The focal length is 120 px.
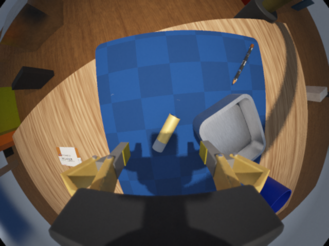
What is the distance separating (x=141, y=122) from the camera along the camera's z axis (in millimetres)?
230

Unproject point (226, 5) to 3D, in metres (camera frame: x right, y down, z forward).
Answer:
(0.688, -1.293, 0.811)

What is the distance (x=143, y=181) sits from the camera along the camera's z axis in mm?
258

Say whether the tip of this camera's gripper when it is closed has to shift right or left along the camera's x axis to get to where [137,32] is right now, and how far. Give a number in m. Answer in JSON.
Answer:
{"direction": "left", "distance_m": 0.243}

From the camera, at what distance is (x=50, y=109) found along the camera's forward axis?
22.0 cm

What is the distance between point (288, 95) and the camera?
0.719ft

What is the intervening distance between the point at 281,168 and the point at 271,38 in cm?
40.0

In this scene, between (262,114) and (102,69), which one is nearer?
(102,69)

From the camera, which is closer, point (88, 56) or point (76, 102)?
point (76, 102)

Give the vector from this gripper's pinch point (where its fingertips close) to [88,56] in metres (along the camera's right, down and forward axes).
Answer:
(-0.732, -0.672, 0.793)

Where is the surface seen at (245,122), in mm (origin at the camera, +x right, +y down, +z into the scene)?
(174, -1, 230)

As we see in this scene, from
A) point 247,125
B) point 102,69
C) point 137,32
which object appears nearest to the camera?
point 102,69

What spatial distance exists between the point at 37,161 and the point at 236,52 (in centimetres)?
65.4

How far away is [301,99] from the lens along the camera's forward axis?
0.724 ft

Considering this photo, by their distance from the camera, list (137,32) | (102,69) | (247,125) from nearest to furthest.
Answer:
(102,69) < (247,125) < (137,32)

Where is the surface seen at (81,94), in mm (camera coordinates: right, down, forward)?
(-175, -61, 216)

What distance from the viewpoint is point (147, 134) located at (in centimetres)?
23.5

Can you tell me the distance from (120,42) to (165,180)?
304 mm

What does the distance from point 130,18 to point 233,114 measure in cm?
125.4

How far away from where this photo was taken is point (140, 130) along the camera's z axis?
23.3 centimetres

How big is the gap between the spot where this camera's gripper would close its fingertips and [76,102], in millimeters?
219

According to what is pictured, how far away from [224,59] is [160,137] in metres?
0.198

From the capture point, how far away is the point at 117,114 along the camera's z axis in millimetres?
226

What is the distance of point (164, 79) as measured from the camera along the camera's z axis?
0.214 m

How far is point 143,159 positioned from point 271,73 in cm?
36.3
